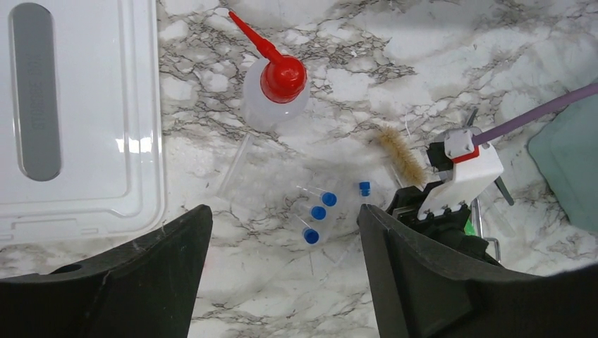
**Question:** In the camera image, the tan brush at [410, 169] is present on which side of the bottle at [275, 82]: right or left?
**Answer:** right

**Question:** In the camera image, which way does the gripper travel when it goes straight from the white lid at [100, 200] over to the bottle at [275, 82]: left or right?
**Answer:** right

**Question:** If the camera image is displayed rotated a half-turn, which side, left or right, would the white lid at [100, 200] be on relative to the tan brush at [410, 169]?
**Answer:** right

